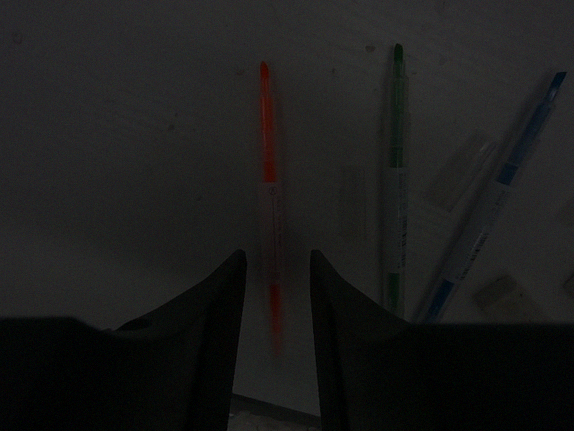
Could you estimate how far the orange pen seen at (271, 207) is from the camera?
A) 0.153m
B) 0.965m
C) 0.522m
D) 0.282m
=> A) 0.153m
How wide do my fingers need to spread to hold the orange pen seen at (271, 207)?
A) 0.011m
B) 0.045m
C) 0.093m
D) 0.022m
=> A) 0.011m
